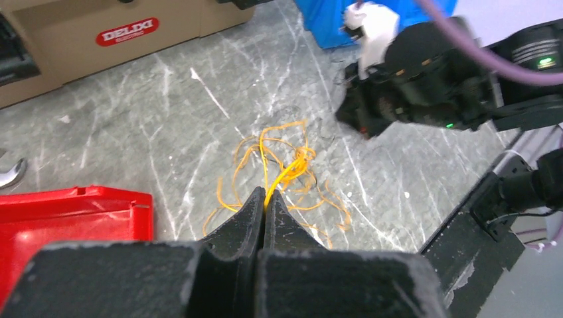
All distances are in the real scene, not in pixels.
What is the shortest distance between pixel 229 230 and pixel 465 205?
53.3 cm

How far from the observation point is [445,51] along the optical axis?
225mm

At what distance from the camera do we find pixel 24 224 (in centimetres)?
30.8

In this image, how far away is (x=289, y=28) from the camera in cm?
52.0

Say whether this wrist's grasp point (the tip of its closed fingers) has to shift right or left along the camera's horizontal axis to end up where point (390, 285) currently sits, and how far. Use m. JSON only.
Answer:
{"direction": "right", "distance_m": 0.018}

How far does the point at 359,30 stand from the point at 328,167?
200 mm

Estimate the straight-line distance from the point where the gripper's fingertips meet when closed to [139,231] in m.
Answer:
0.220

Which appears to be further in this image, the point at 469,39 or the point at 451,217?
the point at 451,217

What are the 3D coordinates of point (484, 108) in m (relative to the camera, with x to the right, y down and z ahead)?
(0.185, -0.047, 0.257)

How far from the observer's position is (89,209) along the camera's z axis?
0.310 m

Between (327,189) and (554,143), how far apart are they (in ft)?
1.889

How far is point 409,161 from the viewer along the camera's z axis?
1.623 ft

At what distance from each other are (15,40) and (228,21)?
0.922 feet

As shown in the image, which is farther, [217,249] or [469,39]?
[469,39]

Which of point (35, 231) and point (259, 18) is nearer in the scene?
point (35, 231)

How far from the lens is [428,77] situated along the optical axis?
0.243 m

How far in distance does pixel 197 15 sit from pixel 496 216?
58.5 cm

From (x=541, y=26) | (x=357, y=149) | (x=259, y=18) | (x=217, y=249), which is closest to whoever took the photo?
(x=217, y=249)

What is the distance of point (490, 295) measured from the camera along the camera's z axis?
17.49 inches

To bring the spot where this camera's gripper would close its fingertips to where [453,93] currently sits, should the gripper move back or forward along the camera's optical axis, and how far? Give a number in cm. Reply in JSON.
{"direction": "forward", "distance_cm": 10.7}

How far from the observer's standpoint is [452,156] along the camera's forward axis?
52.8 centimetres

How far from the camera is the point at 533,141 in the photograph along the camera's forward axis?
1.999ft

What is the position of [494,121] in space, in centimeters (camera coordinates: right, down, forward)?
(19.4, -3.6, 25.7)

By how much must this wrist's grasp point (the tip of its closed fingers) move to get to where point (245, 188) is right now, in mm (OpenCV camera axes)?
(-42, 21, 246)

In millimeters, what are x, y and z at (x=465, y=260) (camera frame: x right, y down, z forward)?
(297, 159, 455)

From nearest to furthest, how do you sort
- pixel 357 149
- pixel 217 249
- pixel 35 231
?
pixel 217 249 < pixel 35 231 < pixel 357 149

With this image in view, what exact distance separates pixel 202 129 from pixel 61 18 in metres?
0.190
